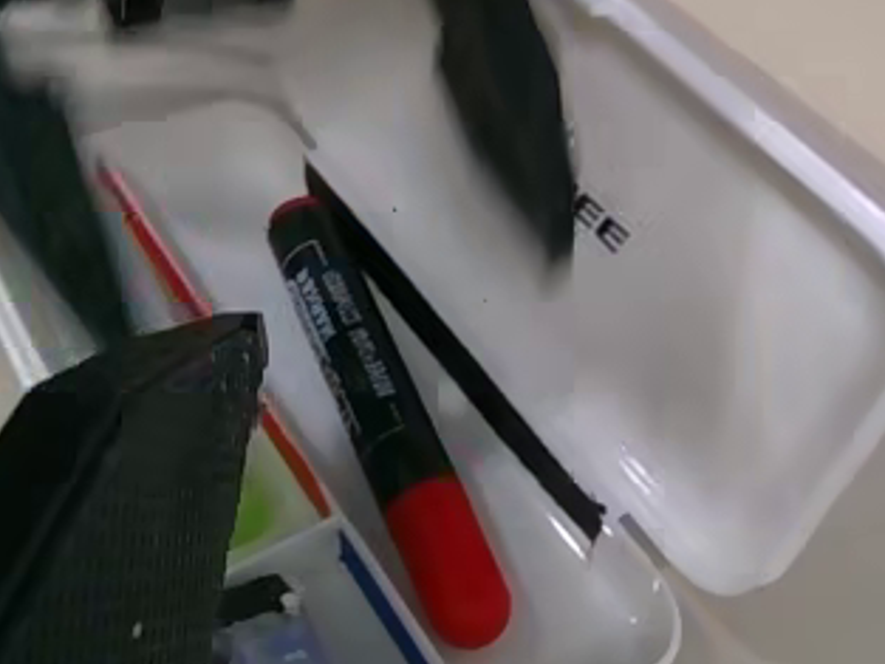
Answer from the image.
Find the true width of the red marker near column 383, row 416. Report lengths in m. The true width of the red marker near column 383, row 416 is 0.017 m.
